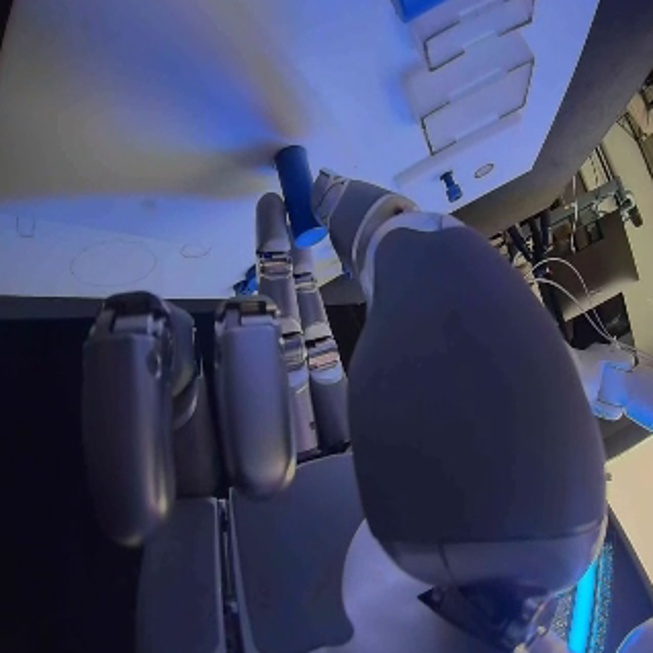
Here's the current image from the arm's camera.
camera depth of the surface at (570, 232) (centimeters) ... 106
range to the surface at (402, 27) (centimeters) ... 8
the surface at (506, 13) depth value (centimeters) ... 7
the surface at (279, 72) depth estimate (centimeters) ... 9
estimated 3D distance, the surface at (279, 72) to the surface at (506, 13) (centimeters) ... 10
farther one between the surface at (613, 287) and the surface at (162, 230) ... surface at (613, 287)
